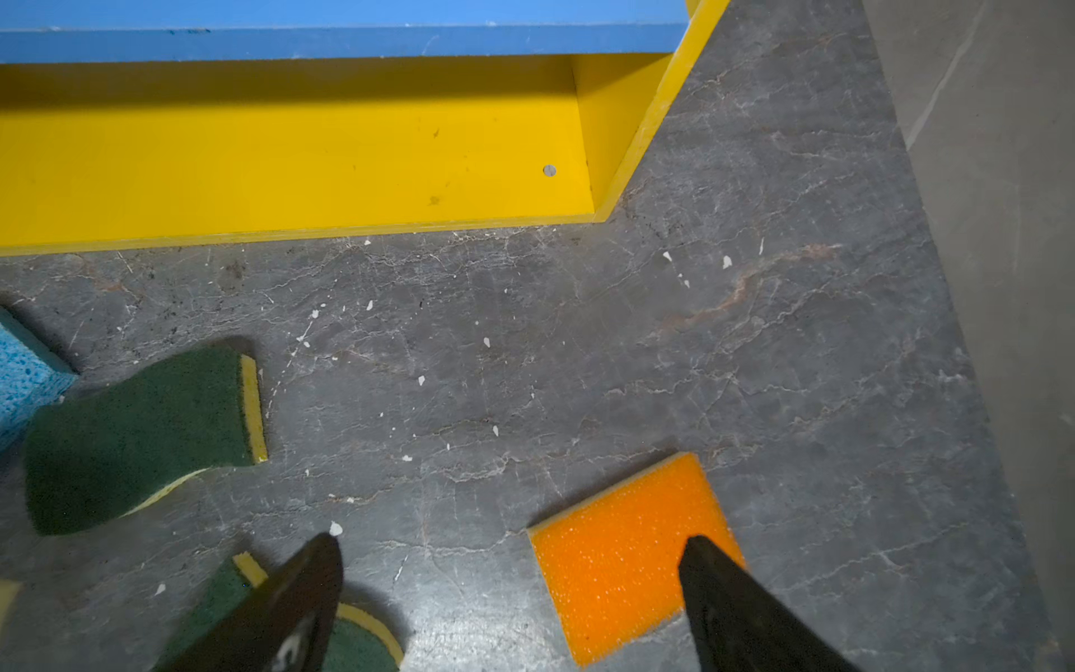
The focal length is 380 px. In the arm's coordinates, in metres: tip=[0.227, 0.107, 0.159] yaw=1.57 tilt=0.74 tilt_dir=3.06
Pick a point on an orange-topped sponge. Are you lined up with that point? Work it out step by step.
Orange-topped sponge: at (606, 547)
Where the gripper would land if lowered vertically: (503, 491)
Gap right in the picture: about 0.061 m
Gap up in the picture: about -0.028 m
Picture right, in the arm's axes = (cos(yaw), sin(yaw)) = (cos(1.57), sin(1.57)) = (0.001, 1.000)
Picture up, in the arm's axes = (-sin(yaw), cos(yaw)) = (-1.000, 0.001)
Move = gap right * picture right + gap up * picture up = 0.061 * (0.001, 1.000) + (-0.028) * (-1.000, 0.001) = (0.028, 0.061) m
Target = tip + move = (0.227, 0.107) + (0.028, 0.061) = (0.255, 0.168) m
Distance to move = sqrt(0.028^2 + 0.061^2) = 0.067 m
Lined up (within 0.02 m)? 0.067 >= 0.02, so no
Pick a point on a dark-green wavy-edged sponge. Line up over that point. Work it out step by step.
Dark-green wavy-edged sponge: at (113, 446)
Where the gripper would land if lowered vertically: (503, 491)
Gap right in the picture: about -0.216 m
Gap up in the picture: about 0.024 m
Picture right, in the arm's axes = (cos(yaw), sin(yaw)) = (cos(1.57), sin(1.57)) = (0.001, 1.000)
Picture up, in the arm's axes = (-sin(yaw), cos(yaw)) = (-1.000, 0.001)
Move = gap right * picture right + gap up * picture up = -0.216 * (0.001, 1.000) + 0.024 * (-1.000, 0.001) = (-0.024, -0.216) m
Target = tip + move = (0.227, 0.107) + (-0.024, -0.216) = (0.203, -0.109) m
Distance to move = sqrt((-0.024)^2 + (-0.216)^2) = 0.217 m
Lined up already (within 0.02 m)? 0.217 >= 0.02, so no
